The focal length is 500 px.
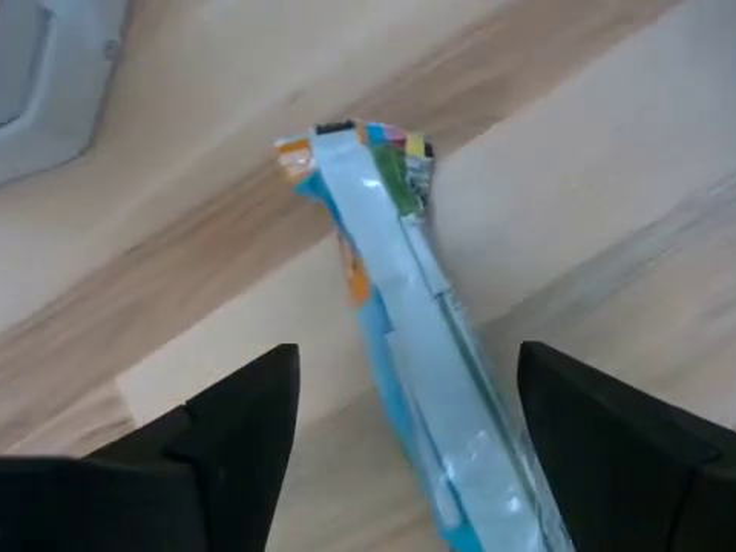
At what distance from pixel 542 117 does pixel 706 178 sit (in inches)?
1.77

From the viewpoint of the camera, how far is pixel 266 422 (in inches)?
3.24

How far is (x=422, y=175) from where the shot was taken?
0.463 feet

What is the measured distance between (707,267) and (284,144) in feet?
0.39

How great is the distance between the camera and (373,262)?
0.432 feet

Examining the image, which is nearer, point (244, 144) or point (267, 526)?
point (267, 526)

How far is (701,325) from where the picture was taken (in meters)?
0.13

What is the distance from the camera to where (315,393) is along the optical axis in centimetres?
15.4

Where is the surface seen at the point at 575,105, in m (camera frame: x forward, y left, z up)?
(0.137, -0.057, 0.047)

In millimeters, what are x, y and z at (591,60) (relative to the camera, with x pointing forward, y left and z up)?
(136, -61, 59)

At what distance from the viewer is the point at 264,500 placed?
0.08m

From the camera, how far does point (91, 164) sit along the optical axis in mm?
176

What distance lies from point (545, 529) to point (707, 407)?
54mm

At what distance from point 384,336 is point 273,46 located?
0.331 ft

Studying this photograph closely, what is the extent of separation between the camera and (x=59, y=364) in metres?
0.18

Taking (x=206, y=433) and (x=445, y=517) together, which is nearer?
(x=206, y=433)

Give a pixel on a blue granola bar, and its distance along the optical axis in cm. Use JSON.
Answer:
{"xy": [408, 353], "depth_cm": 12.9}

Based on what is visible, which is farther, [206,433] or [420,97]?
[420,97]
